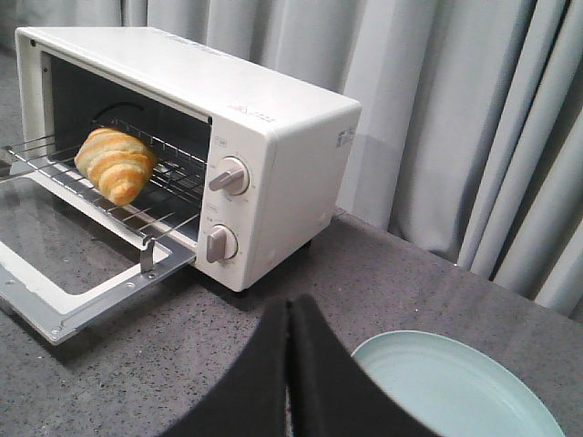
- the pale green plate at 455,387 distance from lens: 44 cm
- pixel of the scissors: no scissors in this image
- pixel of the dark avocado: can't see any dark avocado
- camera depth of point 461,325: 53 cm
